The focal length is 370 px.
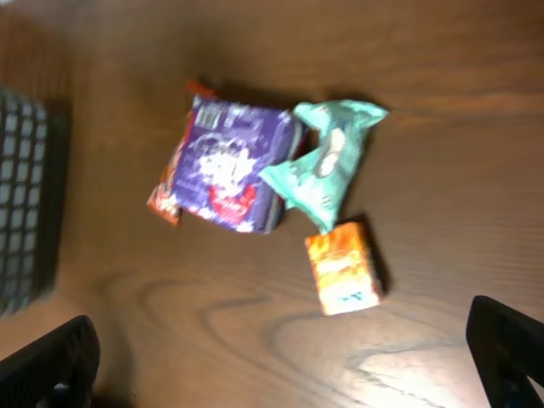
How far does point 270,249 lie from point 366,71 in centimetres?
20.7

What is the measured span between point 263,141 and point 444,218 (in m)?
0.174

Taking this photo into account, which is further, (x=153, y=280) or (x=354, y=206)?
(x=153, y=280)

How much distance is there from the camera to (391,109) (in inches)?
13.49

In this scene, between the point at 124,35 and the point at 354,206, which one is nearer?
the point at 354,206

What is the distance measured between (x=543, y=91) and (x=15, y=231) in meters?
0.675

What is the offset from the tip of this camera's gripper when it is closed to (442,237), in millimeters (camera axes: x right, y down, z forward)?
(146, -6, 218)

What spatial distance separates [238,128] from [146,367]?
34.9 centimetres

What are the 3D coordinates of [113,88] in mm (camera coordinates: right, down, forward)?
(-248, -180, 572)

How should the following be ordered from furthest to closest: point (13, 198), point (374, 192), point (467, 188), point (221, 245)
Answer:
point (13, 198) → point (221, 245) → point (374, 192) → point (467, 188)

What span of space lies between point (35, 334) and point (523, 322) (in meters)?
0.770

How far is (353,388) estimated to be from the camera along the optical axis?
1.130 feet

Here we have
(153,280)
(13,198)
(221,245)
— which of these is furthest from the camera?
(13,198)

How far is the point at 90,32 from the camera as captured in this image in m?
0.620

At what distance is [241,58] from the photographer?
0.441 metres

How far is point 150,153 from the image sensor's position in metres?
0.517

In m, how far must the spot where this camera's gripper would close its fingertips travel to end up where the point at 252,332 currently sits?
0.332

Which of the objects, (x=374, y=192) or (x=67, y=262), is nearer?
(x=374, y=192)

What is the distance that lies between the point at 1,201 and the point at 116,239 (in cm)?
17.6

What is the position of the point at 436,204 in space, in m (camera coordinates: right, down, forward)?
(0.142, 0.000, 0.316)

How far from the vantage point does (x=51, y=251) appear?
0.615 metres

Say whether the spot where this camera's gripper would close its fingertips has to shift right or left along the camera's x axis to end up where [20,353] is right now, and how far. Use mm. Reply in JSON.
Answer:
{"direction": "left", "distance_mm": 48}

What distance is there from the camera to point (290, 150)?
1.174 ft

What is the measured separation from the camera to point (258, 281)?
40.8cm

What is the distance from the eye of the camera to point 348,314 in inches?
13.82

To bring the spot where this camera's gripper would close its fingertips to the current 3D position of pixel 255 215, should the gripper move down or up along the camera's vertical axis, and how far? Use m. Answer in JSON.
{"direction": "up", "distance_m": 0.023}

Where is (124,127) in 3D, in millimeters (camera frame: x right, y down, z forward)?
(-223, -115, 552)
